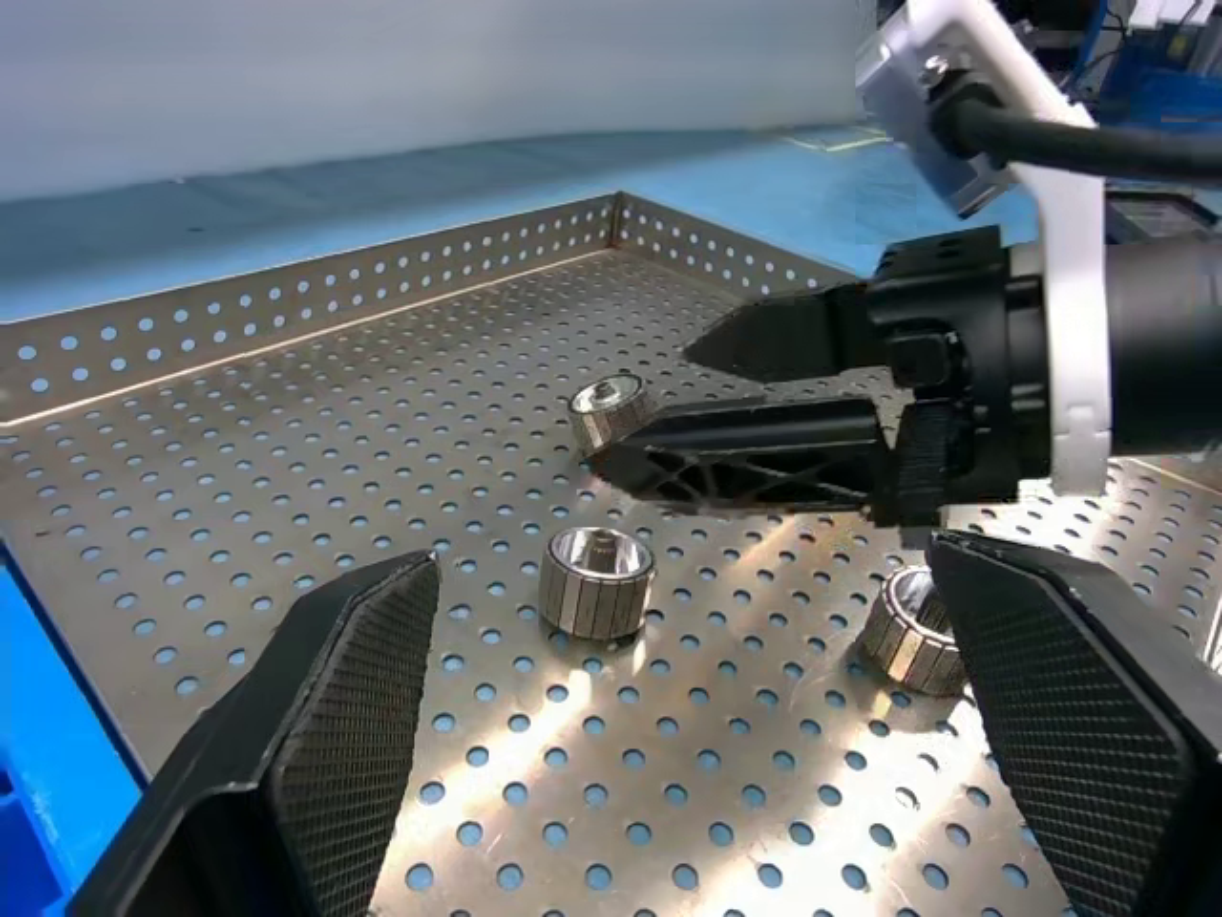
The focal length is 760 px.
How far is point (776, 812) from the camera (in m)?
0.200
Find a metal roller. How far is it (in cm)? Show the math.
Position in the image: (596, 577)
Endpoints: (597, 528), (597, 639)
Apparent size = 639 - 528 = 111 px
True size ≈ 3.6 cm
Depth = focal length × true size / apparent size = 760 × 3.6 / 111 = 24.6 cm
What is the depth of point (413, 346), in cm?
38.4
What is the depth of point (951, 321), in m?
0.154
